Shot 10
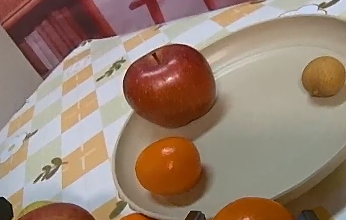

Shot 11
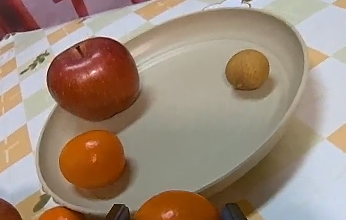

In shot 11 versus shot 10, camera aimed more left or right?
right
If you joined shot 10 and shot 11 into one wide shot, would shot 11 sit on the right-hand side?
yes
